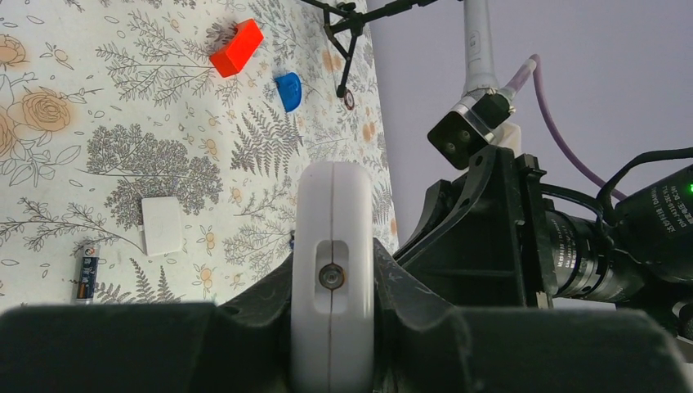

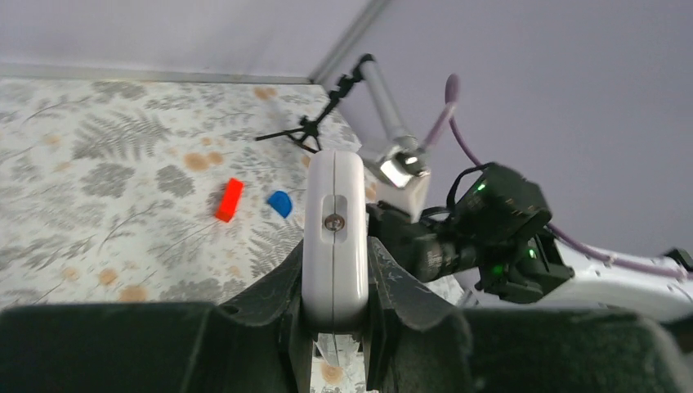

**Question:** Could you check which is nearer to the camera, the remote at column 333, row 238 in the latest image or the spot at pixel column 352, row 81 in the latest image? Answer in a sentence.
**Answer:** The remote at column 333, row 238 in the latest image is closest.

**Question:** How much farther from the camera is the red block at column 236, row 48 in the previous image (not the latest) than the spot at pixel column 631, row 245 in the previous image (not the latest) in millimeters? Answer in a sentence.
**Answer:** My estimate is 170 mm.

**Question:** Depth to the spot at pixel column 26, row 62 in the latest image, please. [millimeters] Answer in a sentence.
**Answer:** It's about 508 mm away.

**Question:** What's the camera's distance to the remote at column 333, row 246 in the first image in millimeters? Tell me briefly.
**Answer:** Approximately 79 mm.

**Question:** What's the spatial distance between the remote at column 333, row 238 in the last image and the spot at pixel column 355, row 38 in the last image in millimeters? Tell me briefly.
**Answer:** Roughly 962 mm.

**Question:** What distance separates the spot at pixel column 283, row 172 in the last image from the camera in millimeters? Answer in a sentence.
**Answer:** The camera is 731 mm from the spot at pixel column 283, row 172 in the last image.

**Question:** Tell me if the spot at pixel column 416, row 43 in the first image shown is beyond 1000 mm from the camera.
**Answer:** No

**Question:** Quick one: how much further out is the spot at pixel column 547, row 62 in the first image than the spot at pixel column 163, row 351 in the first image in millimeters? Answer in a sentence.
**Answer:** The spot at pixel column 547, row 62 in the first image sits 678 mm further back.

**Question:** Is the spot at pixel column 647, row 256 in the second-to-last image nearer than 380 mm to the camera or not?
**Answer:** Yes

